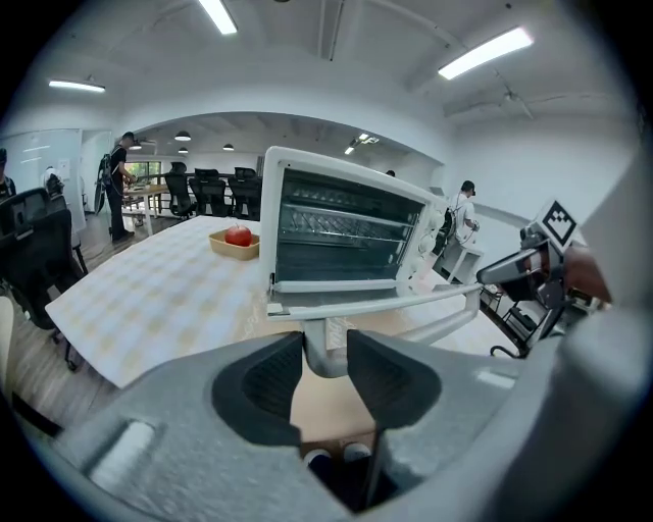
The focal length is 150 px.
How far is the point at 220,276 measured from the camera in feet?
1.069

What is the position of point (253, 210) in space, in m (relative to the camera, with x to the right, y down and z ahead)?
(-1.026, -0.675, 2.035)

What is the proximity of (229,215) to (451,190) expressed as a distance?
4.200 m

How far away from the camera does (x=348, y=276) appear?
393 mm

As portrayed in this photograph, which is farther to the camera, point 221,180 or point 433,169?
point 433,169

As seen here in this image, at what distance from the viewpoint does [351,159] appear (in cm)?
483.2

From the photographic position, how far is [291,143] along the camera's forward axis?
443.8cm

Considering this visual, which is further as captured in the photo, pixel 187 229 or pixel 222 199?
pixel 222 199

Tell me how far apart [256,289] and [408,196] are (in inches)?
15.18

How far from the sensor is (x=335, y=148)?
4628 mm

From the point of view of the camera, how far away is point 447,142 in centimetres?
219.6

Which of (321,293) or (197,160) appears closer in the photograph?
(321,293)

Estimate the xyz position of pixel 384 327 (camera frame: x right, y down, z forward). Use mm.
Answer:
(120, 144, 288)

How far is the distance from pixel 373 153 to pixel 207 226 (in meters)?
5.788

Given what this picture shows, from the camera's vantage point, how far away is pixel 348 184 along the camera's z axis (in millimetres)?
260

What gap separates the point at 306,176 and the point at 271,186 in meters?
0.064

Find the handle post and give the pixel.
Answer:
(323, 348)

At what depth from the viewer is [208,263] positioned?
0.359 m
